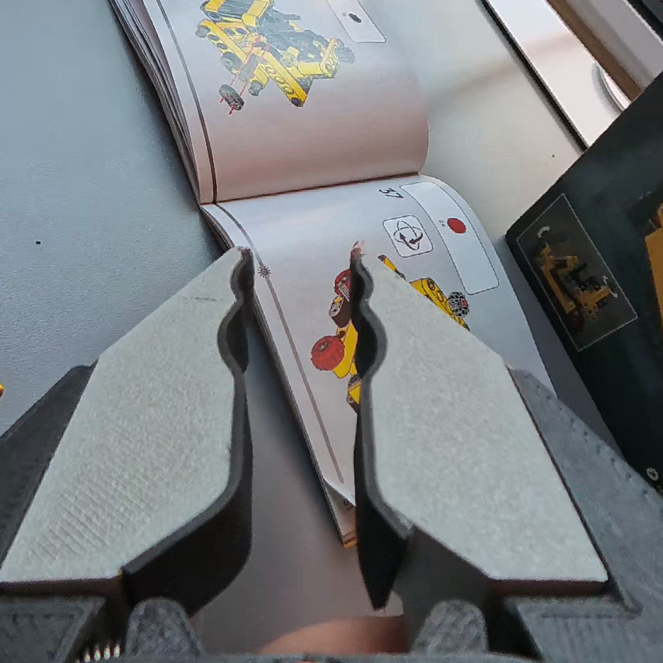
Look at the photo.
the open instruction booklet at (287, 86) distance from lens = 20.7 centimetres
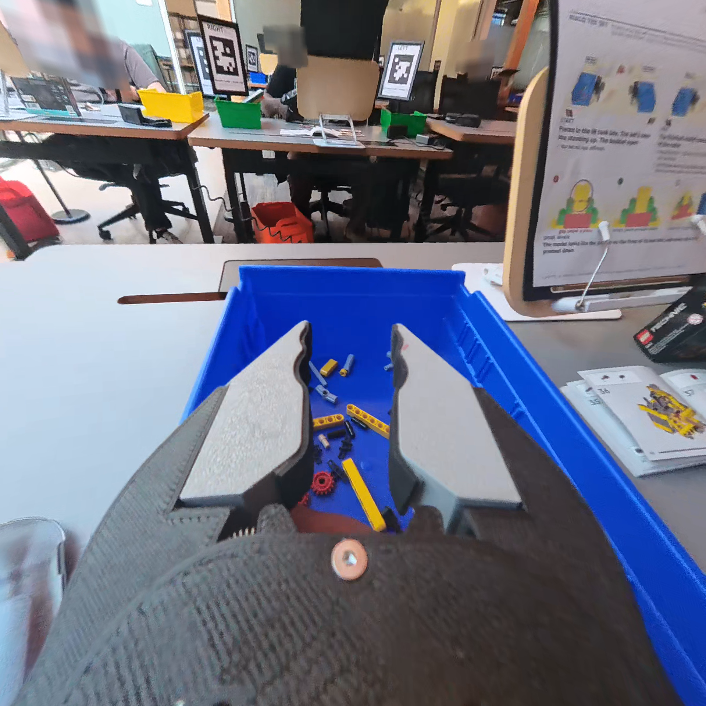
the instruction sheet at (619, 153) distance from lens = 30.1 centimetres
